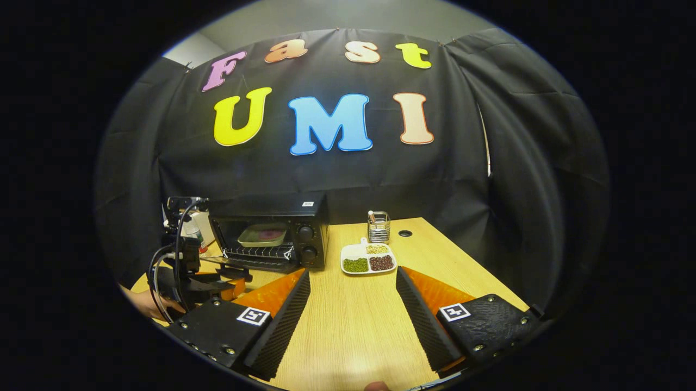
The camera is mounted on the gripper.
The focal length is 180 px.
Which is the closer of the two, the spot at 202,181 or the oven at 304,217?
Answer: the oven at 304,217
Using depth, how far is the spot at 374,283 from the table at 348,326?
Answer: about 0.16 metres
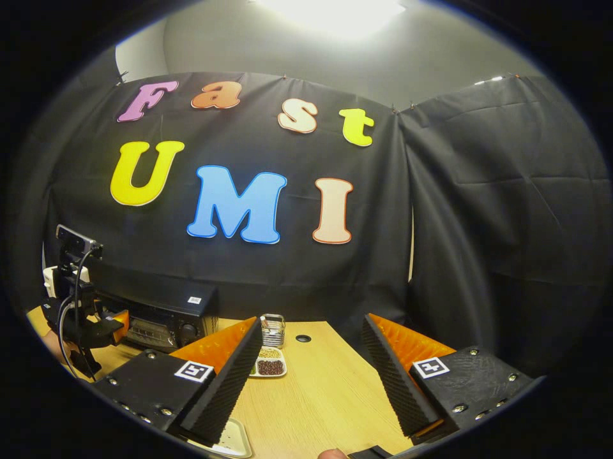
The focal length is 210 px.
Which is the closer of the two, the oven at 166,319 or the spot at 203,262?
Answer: the oven at 166,319
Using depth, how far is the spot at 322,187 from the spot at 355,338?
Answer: about 0.76 metres
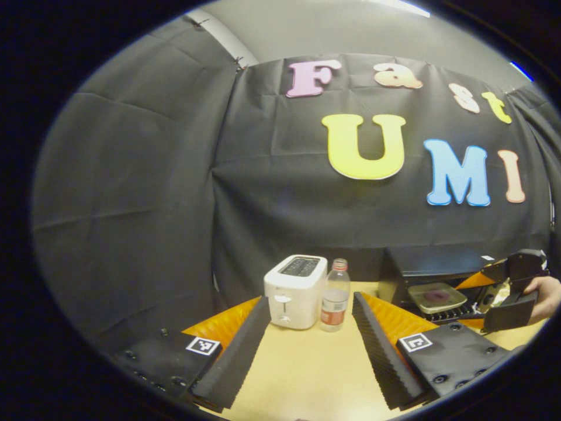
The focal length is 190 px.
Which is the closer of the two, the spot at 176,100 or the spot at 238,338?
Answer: the spot at 238,338
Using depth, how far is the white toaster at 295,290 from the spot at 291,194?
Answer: about 0.46 metres
